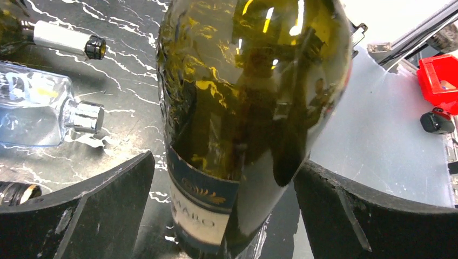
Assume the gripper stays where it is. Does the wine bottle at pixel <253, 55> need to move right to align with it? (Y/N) N
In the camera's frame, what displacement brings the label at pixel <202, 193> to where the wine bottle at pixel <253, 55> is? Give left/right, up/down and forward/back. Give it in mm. 18 right, 50 up and 40 back
